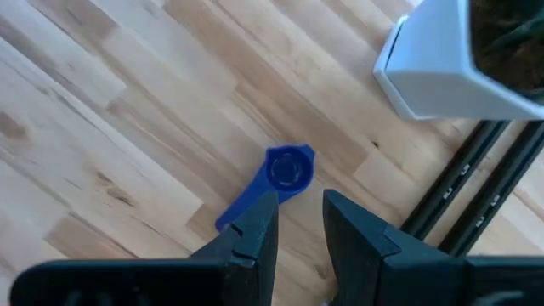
Please report the distance between the lens and the spot at pixel (201,48). Measure in inches. Just the number. -> 12.1
Quick check: how far is the small blue-violet measuring cup seen at (285,170) from the spot at pixel (467,38) (inches)? Just the number. -> 7.7
Guess how far the spot at pixel (274,25) is from the lens. Measure in inches. Just the number. -> 12.5
How far does the small blue-violet measuring cup seen at (285,170) lie from the point of view of this shot (inches)? Just the number. -> 11.9
